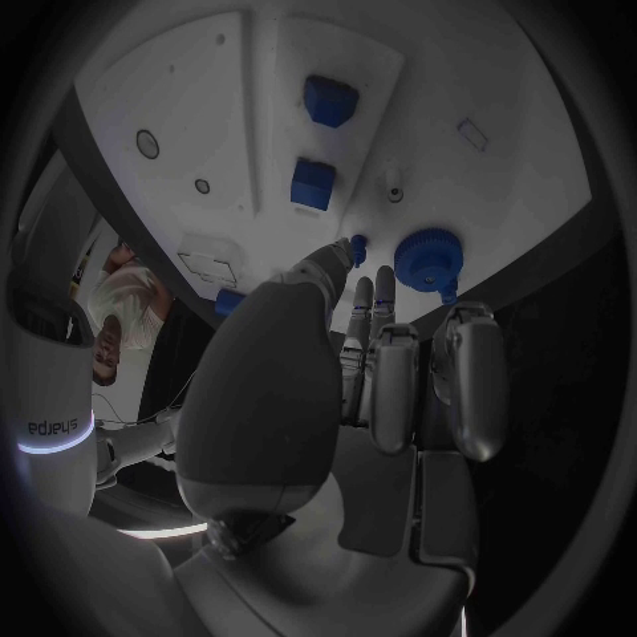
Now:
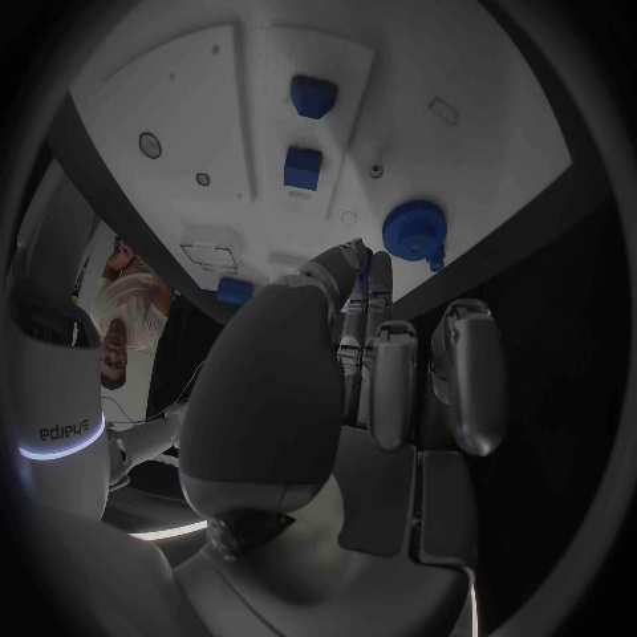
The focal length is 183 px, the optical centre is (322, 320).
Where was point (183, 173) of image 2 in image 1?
[182, 177]
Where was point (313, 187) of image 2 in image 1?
[323, 206]
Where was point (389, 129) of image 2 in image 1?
[412, 148]
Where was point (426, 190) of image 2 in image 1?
[445, 219]
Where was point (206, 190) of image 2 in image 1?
[205, 198]
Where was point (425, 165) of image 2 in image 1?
[447, 192]
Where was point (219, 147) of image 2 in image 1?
[221, 153]
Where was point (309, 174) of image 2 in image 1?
[320, 191]
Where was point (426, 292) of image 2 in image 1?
[433, 321]
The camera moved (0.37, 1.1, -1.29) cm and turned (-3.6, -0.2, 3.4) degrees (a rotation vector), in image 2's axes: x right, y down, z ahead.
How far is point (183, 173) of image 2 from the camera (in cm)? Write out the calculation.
Same point in image 1: (182, 177)
Lens distortion: too large to triangulate
Depth by eye ≈ 10.2 cm
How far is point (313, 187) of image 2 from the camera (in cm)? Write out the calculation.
Same point in image 1: (323, 206)
Lens distortion: too large to triangulate
Depth by eye ≈ 10.1 cm
